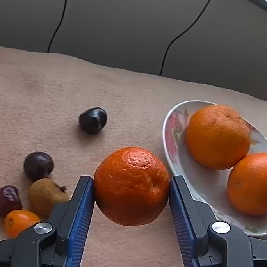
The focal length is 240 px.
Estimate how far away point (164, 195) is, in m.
0.11
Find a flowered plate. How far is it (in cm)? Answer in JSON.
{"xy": [176, 123], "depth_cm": 25.7}
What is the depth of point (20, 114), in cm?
22.1
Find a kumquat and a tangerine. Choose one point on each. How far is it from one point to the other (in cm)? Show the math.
Kumquat: at (20, 221), depth: about 13.3 cm
Tangerine: at (132, 185), depth: about 10.6 cm
Offset across the image: about 8.1 cm
Depth offset = 13.3 - 10.6 = 2.7 cm
Total distance = sqrt(offset across the image^2 + depth offset^2) = sqrt(8.1^2 + 2.7^2) = 8.5 cm
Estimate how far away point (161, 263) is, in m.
0.16
